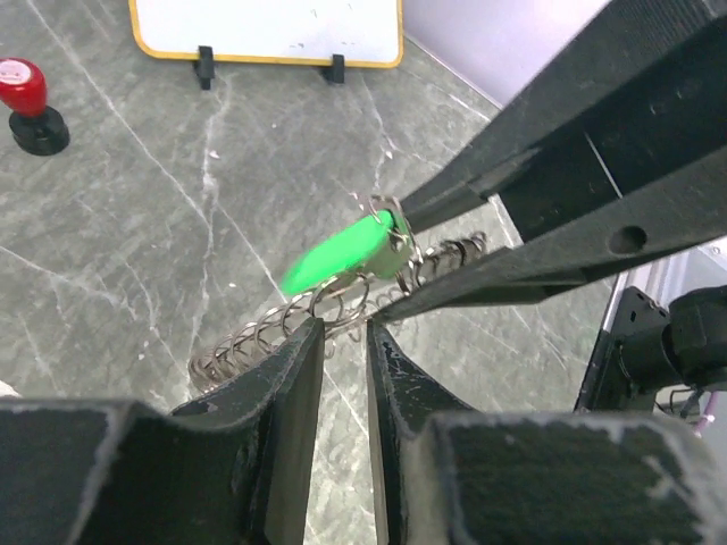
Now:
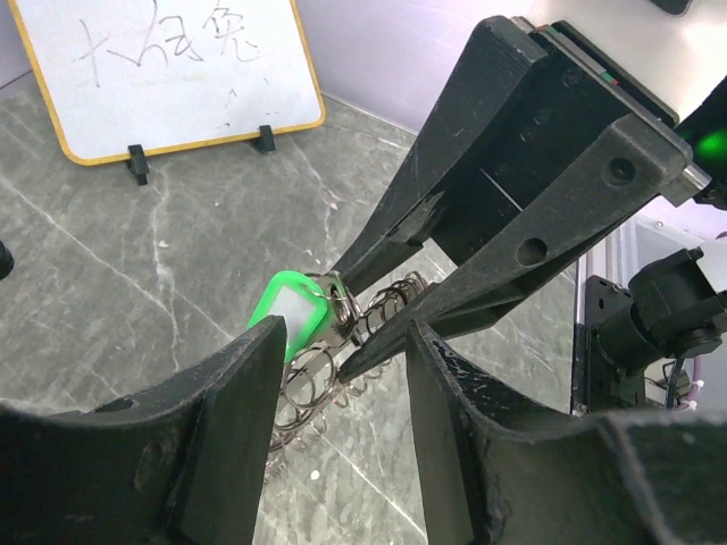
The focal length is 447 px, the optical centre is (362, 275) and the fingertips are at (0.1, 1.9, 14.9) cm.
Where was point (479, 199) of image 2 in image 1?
[571, 167]
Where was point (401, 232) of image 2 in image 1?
[480, 182]
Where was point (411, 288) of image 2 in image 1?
[473, 247]
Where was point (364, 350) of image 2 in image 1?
[411, 298]
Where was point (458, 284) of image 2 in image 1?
[533, 255]
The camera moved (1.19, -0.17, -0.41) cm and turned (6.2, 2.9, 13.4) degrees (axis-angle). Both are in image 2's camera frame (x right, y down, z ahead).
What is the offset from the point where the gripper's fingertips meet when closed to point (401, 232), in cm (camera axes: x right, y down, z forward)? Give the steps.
Match in image 1: (480, 182)
Lens distortion: small
With the camera's turn undone = (480, 182) rotated by (-6.2, -2.9, -13.4) degrees = (436, 211)
Shift in x = 436 − 401 = 35 px
Pixels from centre = 436 − 362 = 74 px
Depth = (focal length × move right − pixels from centre × move ahead) ÷ shift = (447 × 1.19 − 74 × (-0.41)) ÷ 35 = (531.93 − (-30.34)) ÷ 35 = 562.27 ÷ 35 = 16.1 cm
Right of the camera = (x − centre x) × depth ÷ focal length = (401 − 362) × 16.1 ÷ 447 = 1.4 cm
Down from the camera = (y − centre y) × depth ÷ focal length = (232 − 275) × 16.1 ÷ 447 = -1.5 cm
From the fingertips = (right, down, depth) − fingertips = (1.4, -1.5, 16.1) − (0.1, 1.9, 14.9) = (1.3, -3.4, 1.2) cm
Between the fingers? no
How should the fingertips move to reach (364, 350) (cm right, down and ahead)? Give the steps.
Match in image 1: (411, 298)
Lens distortion: small
With the camera's turn undone = (411, 298) rotated by (-6.2, -2.9, -13.4) degrees = (398, 337)
Shift in x = 398 − 364 = 34 px
Pixels from centre = 398 − 362 = 36 px
Depth = (focal length × move right − pixels from centre × move ahead) ÷ shift = (447 × 1.19 − 36 × (-0.41)) ÷ 34 = (531.93 − (-14.76)) ÷ 34 = 546.69 ÷ 34 = 16.1 cm
Right of the camera = (x − centre x) × depth ÷ focal length = (364 − 362) × 16.1 ÷ 447 = 0.1 cm
Down from the camera = (y − centre y) × depth ÷ focal length = (350 − 275) × 16.1 ÷ 447 = 2.7 cm
From the fingertips = (right, down, depth) − fingertips = (0.1, 2.7, 16.1) − (0.1, 1.9, 14.9) = (0.0, 0.8, 1.2) cm
Between the fingers? maybe
